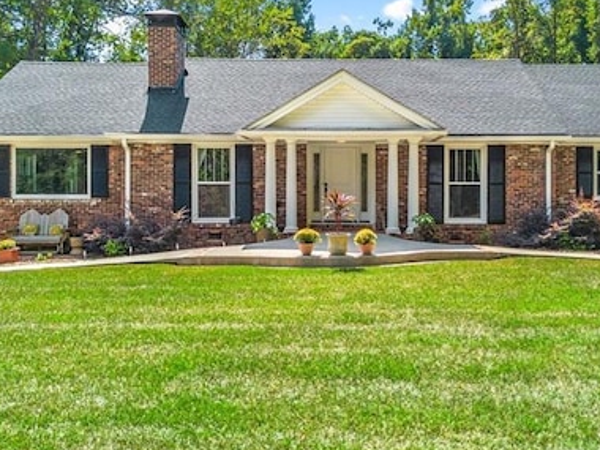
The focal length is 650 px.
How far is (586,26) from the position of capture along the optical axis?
37.1m

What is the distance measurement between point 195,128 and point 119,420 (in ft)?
39.6

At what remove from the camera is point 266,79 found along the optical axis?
745 inches

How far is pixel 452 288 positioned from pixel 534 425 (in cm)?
528

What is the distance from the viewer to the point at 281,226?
15913 millimetres

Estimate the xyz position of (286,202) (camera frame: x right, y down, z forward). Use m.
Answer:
(-0.31, -0.54, 15.70)

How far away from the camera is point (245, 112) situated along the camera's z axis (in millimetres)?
16774

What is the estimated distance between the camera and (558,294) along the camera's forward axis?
29.0ft

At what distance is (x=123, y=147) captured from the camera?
15.9 metres

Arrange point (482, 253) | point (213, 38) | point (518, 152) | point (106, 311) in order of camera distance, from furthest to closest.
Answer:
point (213, 38)
point (518, 152)
point (482, 253)
point (106, 311)

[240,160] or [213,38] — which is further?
[213,38]

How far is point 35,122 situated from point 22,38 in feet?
55.8

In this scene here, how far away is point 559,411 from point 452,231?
1147cm

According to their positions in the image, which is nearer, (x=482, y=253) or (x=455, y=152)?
(x=482, y=253)

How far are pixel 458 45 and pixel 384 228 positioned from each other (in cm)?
3362

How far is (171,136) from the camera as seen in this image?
15.7 m

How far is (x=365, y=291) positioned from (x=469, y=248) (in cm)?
495

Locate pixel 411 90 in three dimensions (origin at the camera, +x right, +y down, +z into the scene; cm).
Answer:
(315, -379, 1812)

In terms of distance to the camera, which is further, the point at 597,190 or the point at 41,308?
the point at 597,190

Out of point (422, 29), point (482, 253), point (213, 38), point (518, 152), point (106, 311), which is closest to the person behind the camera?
point (106, 311)

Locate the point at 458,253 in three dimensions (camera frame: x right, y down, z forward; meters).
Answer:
(3.17, 0.56, 12.87)

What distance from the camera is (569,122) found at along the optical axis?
1633 centimetres

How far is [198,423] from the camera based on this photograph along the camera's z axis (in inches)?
174
